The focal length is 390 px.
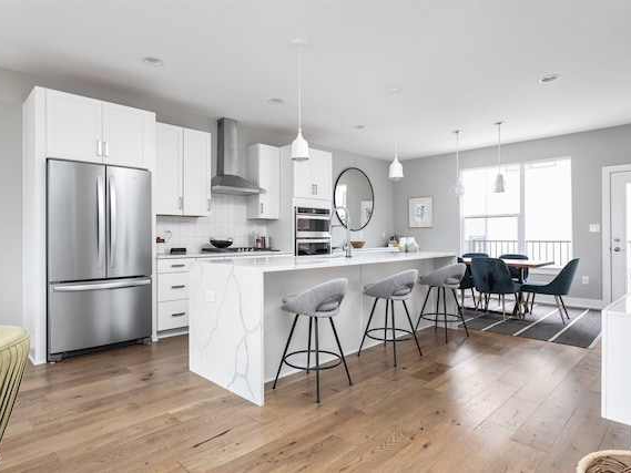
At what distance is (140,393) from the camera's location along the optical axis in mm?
2650

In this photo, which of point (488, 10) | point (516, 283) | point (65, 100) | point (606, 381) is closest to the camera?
point (606, 381)

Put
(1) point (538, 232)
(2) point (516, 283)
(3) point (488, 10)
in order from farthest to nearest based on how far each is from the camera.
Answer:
(1) point (538, 232), (2) point (516, 283), (3) point (488, 10)

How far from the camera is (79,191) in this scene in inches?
135

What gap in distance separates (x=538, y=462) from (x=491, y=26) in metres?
2.84

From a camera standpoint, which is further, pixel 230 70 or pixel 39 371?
pixel 230 70

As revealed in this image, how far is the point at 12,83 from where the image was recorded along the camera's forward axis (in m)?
3.53

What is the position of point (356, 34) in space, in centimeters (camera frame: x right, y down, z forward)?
(31, -155, 304)

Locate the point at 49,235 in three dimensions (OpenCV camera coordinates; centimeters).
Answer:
(-226, -1, 328)

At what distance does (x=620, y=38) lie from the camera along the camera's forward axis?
10.3ft

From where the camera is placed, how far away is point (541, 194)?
6.80 metres

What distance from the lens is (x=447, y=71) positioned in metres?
3.74

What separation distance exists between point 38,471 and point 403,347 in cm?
291

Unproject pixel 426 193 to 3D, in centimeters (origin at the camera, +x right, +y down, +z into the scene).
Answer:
(216, -84, 775)

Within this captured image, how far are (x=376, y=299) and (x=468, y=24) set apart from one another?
2.28 metres

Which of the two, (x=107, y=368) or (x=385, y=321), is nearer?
(x=107, y=368)

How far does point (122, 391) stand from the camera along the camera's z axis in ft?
8.81

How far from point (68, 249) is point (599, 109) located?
6045mm

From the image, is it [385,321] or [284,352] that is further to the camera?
[385,321]

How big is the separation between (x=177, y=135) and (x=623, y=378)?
4364 mm

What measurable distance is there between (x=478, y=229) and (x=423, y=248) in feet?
3.52

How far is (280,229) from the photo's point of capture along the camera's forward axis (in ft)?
18.3

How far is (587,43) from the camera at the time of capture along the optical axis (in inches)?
127
